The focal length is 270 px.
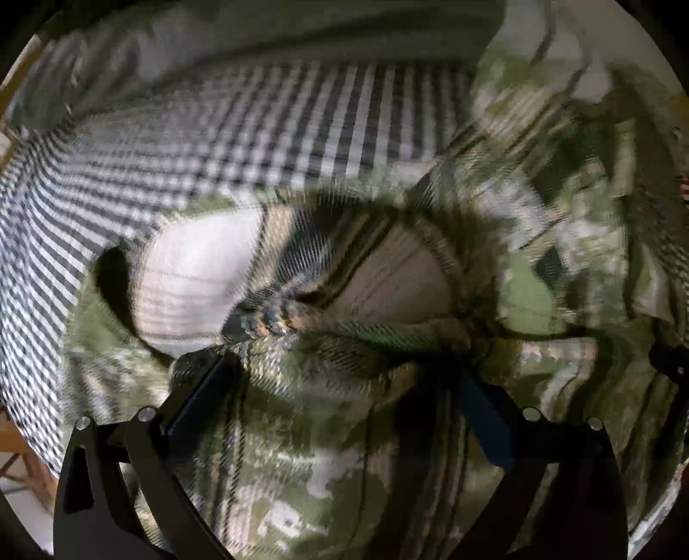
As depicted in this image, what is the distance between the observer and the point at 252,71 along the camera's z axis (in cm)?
14.8

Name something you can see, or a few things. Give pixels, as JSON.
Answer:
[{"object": "black-and-white gingham cloth", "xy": [241, 125]}]

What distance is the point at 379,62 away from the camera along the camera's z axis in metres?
0.149
